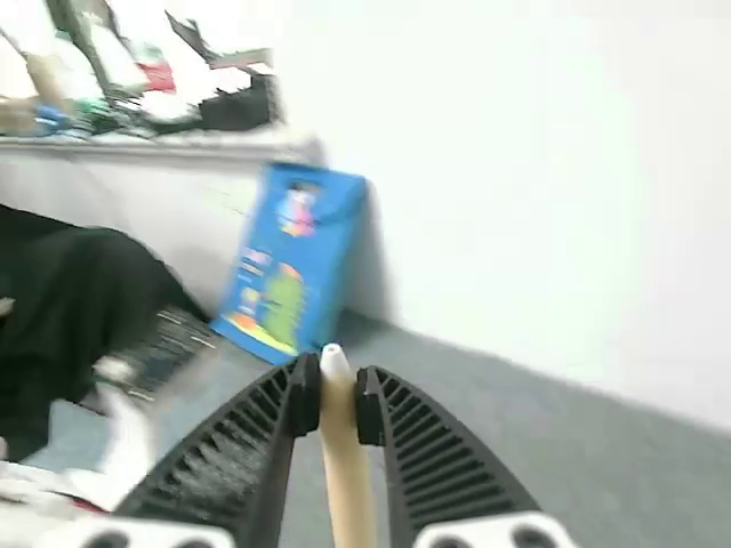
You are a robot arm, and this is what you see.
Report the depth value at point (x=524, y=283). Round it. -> Point (x=524, y=283) has a depth from the camera of 0.57m.
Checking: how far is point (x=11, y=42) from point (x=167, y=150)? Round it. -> Between point (x=11, y=42) and point (x=167, y=150), the distance is 0.67m.
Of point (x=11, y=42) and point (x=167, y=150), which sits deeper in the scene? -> Between point (x=167, y=150) and point (x=11, y=42), the one that lies farther from the camera is point (x=11, y=42).
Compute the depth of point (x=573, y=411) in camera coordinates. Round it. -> The camera is separated from point (x=573, y=411) by 0.55m.
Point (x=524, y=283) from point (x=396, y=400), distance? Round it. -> Measured point to point, point (x=524, y=283) and point (x=396, y=400) are 0.48m apart.
